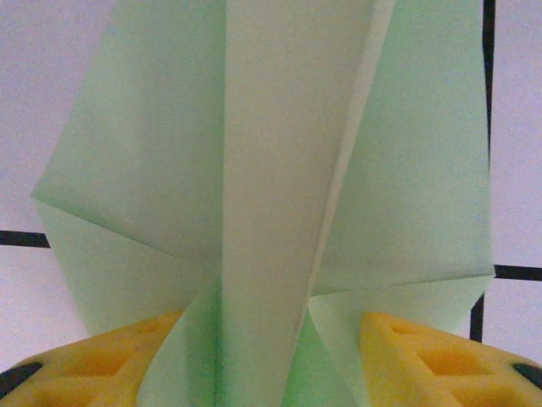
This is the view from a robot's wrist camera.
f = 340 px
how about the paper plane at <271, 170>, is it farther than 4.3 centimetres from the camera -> Yep
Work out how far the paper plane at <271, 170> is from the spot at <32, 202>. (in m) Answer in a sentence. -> The spot at <32, 202> lies at a distance from the paper plane at <271, 170> of about 0.067 metres.
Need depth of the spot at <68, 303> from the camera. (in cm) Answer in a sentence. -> The spot at <68, 303> is at a depth of 9.2 centimetres.
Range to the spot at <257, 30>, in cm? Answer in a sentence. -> The range from the camera to the spot at <257, 30> is 9.0 centimetres.
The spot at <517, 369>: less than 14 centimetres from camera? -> Yep
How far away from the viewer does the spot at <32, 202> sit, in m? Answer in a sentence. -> The spot at <32, 202> sits 0.093 metres from the camera.
